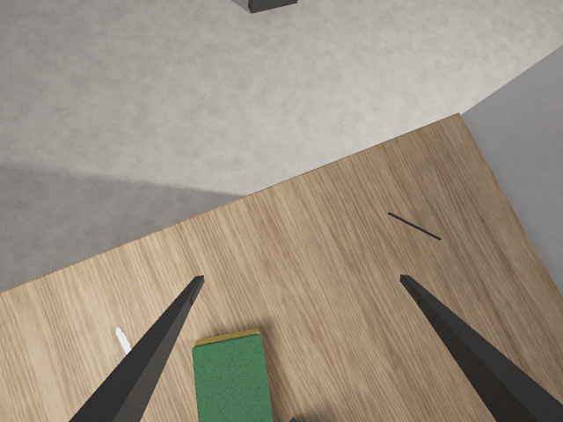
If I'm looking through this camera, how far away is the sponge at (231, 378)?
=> Around 27.7 cm
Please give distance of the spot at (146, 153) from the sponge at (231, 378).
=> Around 107.7 cm
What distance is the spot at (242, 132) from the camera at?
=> Around 125.5 cm
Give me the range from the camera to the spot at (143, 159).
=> Around 115.8 cm
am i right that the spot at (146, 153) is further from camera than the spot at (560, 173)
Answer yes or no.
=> Yes
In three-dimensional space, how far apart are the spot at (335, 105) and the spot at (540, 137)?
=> Around 101.6 cm
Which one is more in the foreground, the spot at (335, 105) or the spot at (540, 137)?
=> The spot at (540, 137)
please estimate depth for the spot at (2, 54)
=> Around 114.5 cm
